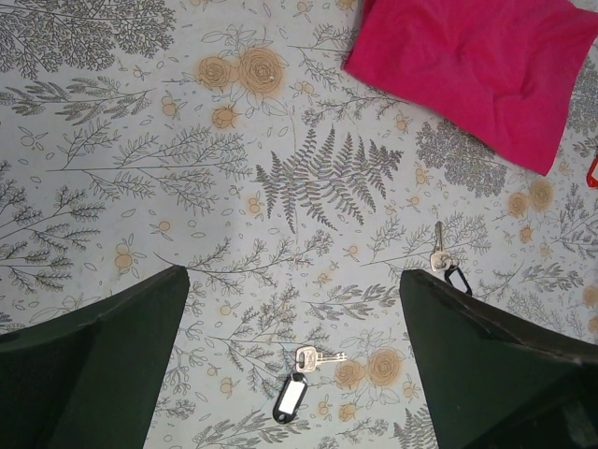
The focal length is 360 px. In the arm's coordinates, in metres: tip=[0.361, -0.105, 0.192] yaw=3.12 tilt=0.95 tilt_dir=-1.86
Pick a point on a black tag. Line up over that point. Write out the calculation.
Black tag: pixel (295, 385)
Going straight down, the gripper lands at: (222, 254)
Error right in the image ≈ 0.068 m
Error up in the image ≈ -0.123 m
Image right, in the arm's axes = (cos(yaw), sin(yaw)) = (cos(3.12), sin(3.12)) = (-1.000, 0.022)
Image up, in the arm's axes = (-sin(yaw), cos(yaw)) = (-0.022, -1.000)
Move = error right × image right + error up × image up = 0.068 × (-1.000, 0.022) + (-0.123) × (-0.022, -1.000) = (-0.065, 0.124) m
Target = tip + move = (0.361, -0.105) + (-0.065, 0.124) = (0.296, 0.019) m
Length of the move = √((-0.065)² + 0.124²) = 0.140 m
Lined up before the move (within 0.02 m)? 0.140 ≥ 0.02, so no
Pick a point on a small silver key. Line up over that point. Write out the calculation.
Small silver key: pixel (308, 357)
Going straight down, the gripper lands at: (222, 254)
Error right in the image ≈ 0.082 m
Error up in the image ≈ -0.098 m
Image right, in the arm's axes = (cos(yaw), sin(yaw)) = (cos(3.12), sin(3.12)) = (-1.000, 0.022)
Image up, in the arm's axes = (-sin(yaw), cos(yaw)) = (-0.022, -1.000)
Move = error right × image right + error up × image up = 0.082 × (-1.000, 0.022) + (-0.098) × (-0.022, -1.000) = (-0.080, 0.100) m
Target = tip + move = (0.361, -0.105) + (-0.080, 0.100) = (0.281, -0.005) m
Length of the move = √((-0.080)² + 0.100²) = 0.128 m
Lined up before the move (within 0.02 m)? 0.128 ≥ 0.02, so no
